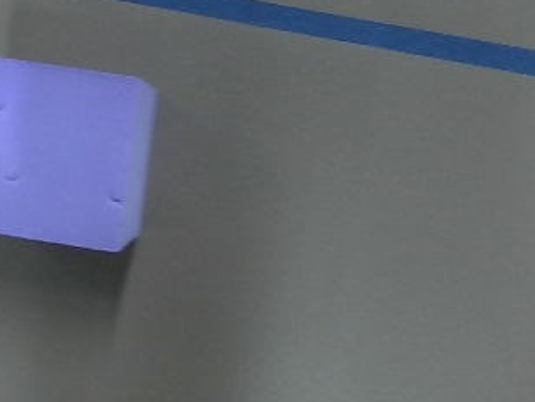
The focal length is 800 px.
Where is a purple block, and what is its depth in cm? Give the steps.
Pixel: (52, 140)
Edge pixels: (39, 238), (62, 68)
Span in pixels = √((62 − 39)² + (238 − 68)²) = 172 px
Real span ≈ 5.8 cm
Distance from the camera = focal length × real span ÷ span in pixels = 800 × 5.8 ÷ 172 = 27.0 cm
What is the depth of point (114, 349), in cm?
33.1
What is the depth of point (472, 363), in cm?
31.6
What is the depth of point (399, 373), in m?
0.319
